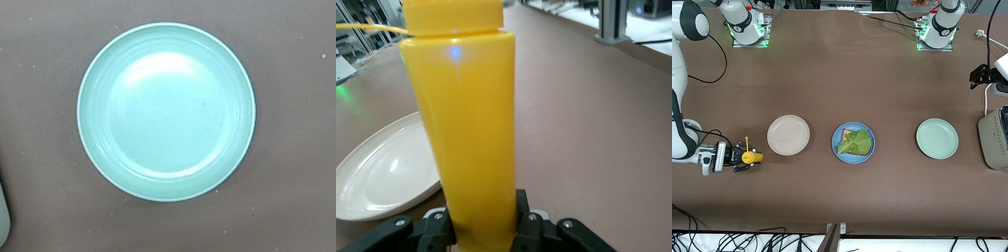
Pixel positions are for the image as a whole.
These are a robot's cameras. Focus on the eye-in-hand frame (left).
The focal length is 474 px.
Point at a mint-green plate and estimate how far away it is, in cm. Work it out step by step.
Pixel: (166, 111)
Opposite edges: (77, 111), (256, 111)
Span in pixels = 256 - 77 = 179 px
True span: about 20.0 cm
Distance from the camera = focal length * true span / span in pixels = 474 * 20.0 / 179 = 53.0 cm
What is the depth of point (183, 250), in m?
0.577
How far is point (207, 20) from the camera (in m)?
0.531
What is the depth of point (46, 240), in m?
0.578
